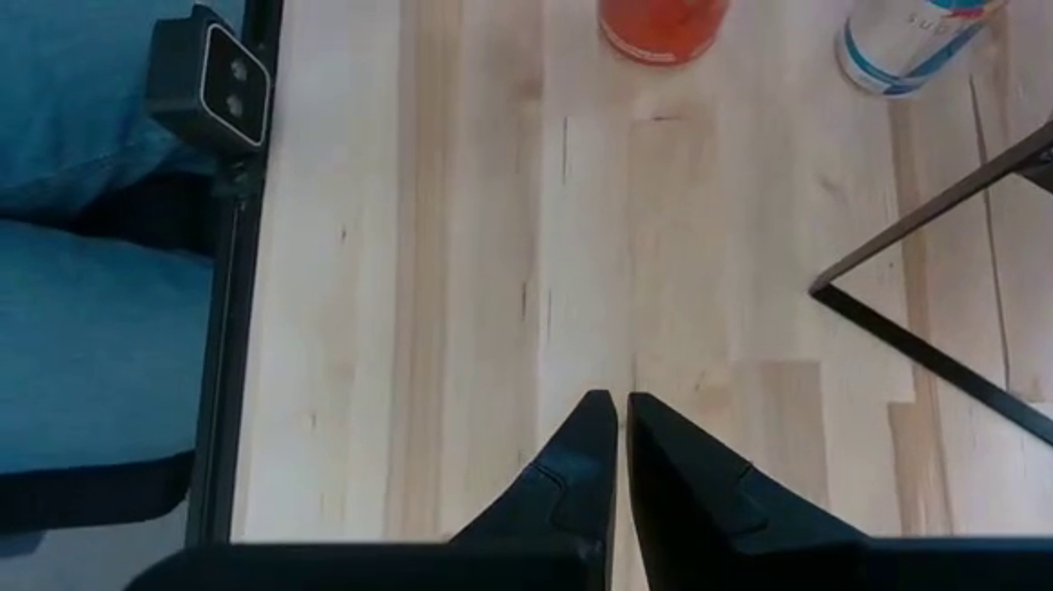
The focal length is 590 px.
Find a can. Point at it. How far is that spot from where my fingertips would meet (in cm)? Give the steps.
Where the fingertips would meet: at (633, 421), depth ≈ 10.9 cm
Can: at (662, 29), depth ≈ 27.1 cm
Forward = object depth − fingertip depth = 27.1 − 10.9 = 16.2 cm
Right of the fingertips ≈ 2.9 cm
Down from the fingertips ≈ -15.3 cm
Total distance = √(forward² + right² + down²) = √(16.2² + 2.9² + (-15.3)²) = 22.5 cm
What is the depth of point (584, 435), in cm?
8.5
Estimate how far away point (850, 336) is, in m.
0.282
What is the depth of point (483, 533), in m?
0.060
